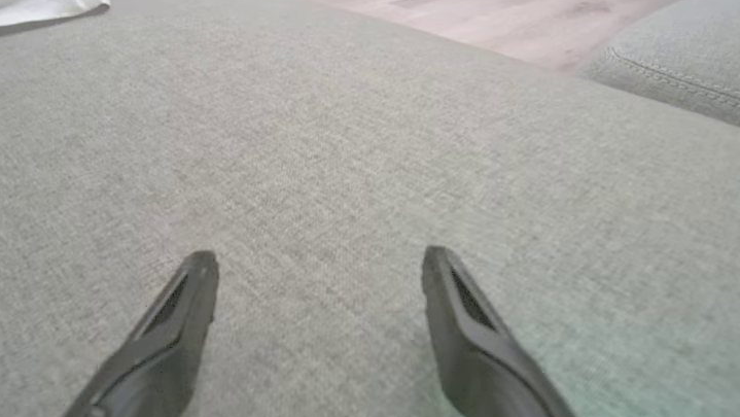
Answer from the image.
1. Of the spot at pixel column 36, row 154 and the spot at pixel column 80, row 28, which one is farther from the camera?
The spot at pixel column 80, row 28.
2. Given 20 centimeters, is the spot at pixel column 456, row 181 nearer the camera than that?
Yes.
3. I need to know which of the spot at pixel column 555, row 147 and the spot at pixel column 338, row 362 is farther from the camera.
The spot at pixel column 555, row 147.
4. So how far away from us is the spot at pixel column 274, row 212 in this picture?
14 centimeters.
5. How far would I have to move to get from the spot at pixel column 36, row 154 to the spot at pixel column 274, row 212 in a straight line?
9 centimeters.
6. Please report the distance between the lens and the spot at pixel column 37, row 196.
14 centimeters.
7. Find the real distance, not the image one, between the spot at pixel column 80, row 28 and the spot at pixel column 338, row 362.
27 centimeters.
